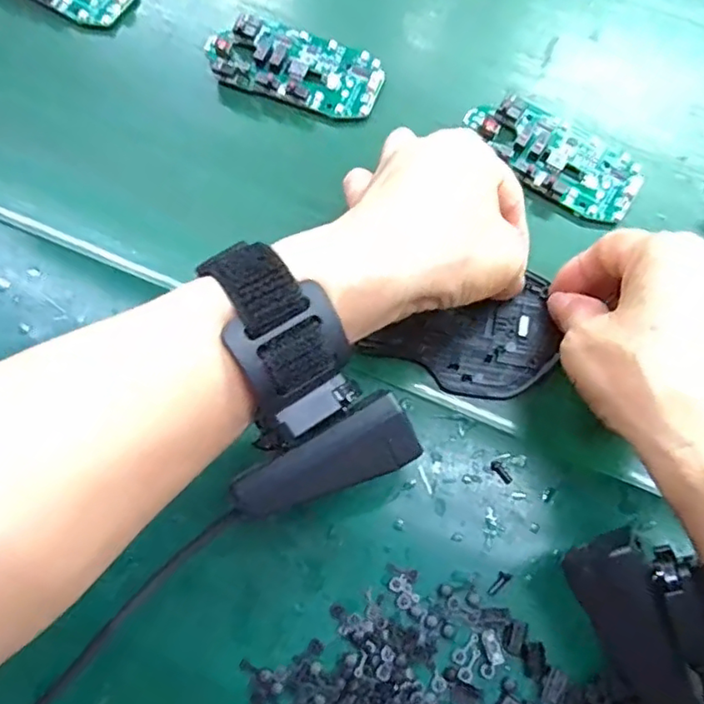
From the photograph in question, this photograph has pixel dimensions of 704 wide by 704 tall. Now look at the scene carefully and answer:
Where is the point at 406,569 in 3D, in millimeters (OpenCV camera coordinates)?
(24, 96, 258)

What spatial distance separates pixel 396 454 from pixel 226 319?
8.2 cm

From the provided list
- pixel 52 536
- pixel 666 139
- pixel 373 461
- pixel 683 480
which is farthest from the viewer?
pixel 666 139

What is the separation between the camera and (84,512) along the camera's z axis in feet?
0.560

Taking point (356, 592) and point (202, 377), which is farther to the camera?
point (356, 592)

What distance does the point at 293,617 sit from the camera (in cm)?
25.5

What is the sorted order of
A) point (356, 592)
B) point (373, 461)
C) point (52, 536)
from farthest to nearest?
point (356, 592)
point (373, 461)
point (52, 536)

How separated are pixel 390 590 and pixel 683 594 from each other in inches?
4.56

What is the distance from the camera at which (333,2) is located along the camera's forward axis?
368 millimetres

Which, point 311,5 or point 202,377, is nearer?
point 202,377

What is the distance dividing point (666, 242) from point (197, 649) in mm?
253

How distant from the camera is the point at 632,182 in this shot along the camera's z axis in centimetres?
32.0

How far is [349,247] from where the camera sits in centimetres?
20.7

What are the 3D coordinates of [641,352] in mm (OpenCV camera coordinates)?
(101, 0, 206)

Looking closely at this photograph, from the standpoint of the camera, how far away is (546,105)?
33.7cm

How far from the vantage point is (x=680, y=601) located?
7.81 inches

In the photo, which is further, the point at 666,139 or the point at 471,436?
the point at 666,139

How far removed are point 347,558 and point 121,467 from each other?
0.124 meters

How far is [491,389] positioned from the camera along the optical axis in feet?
0.950

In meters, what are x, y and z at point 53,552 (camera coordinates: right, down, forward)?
(-0.083, 0.056, 0.168)

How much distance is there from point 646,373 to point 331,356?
4.24 inches

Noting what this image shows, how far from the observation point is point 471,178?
243mm

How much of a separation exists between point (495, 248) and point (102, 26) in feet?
0.896
